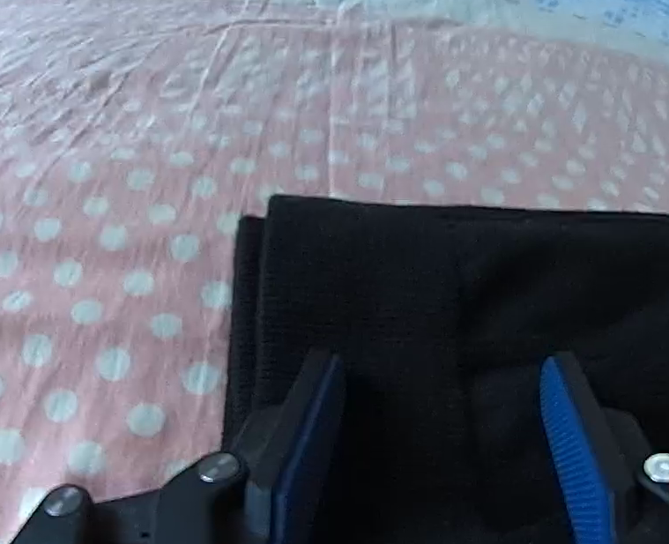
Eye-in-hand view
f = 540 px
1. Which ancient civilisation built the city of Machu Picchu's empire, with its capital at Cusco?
The Inca
2. From the viewpoint of this shot, is pixel (x=524, y=542) under 17 centimetres away? Return a boolean.
True
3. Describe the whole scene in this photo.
A folded black piece of fabric lies on a pink sheet with pale dots. Two dark gripper fingers with blue pads reach in from the bottom edge. A bit of light blue patterned fabric shows in the top right corner.
4. Estimate how far from the lens the black pants seen at (x=632, y=299) is. A rough figure will do. Tell me briefly.
14 centimetres from the camera.
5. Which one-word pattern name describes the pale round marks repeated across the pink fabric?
Polka-dot
6. quick q: the bed seen at (x=15, y=122) farther from cam than pixel (x=604, y=85)? Return a boolean.
False
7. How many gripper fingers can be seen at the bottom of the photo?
There are two gripper fingers.
8. Please report the distance between the lens and pixel (x=47, y=326). A rough figure will do. Tell me briefly.
14 centimetres from the camera.
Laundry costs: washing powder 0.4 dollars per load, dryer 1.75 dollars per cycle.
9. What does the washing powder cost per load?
0.4 dollars
